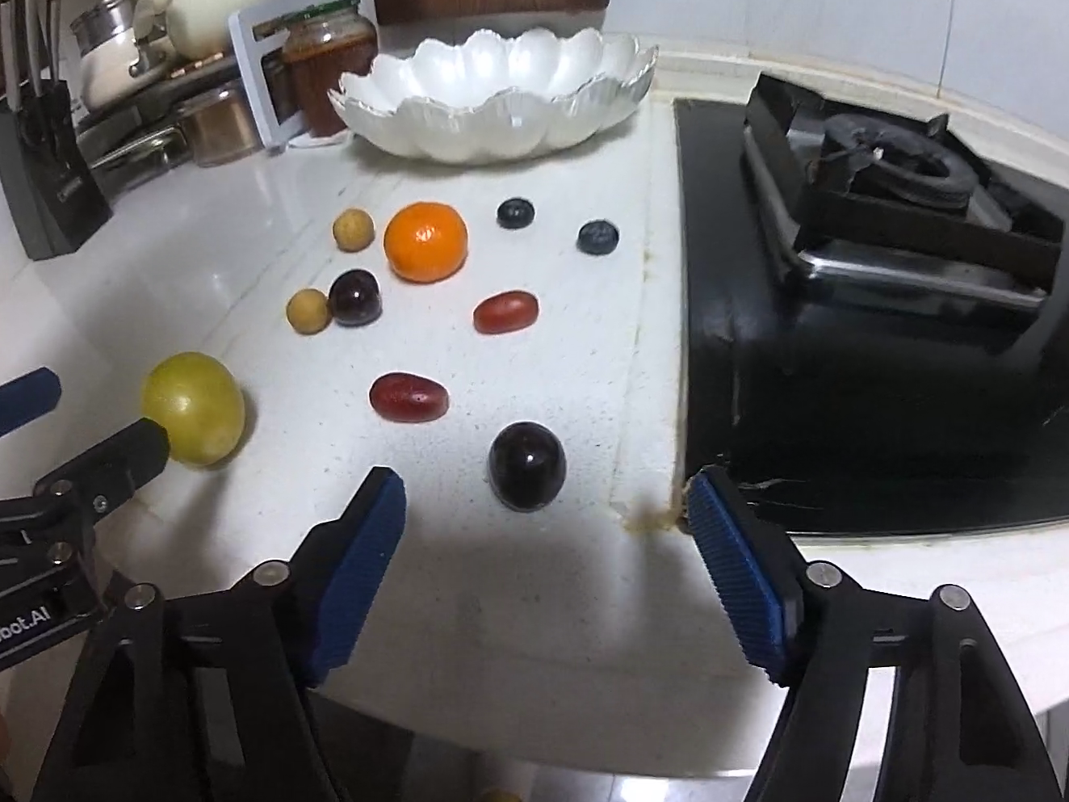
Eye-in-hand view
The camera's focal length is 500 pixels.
What's the grasp width for the dark round plum at pixel <528, 458>? -> 2.6cm
What's the as-the-crow-flies distance from the white scalloped bowl at pixel <600, 78> to the jar at pixel <330, 42>? -> 29.2cm
Estimate how far from the lens the white scalloped bowl is. -> 29.2cm
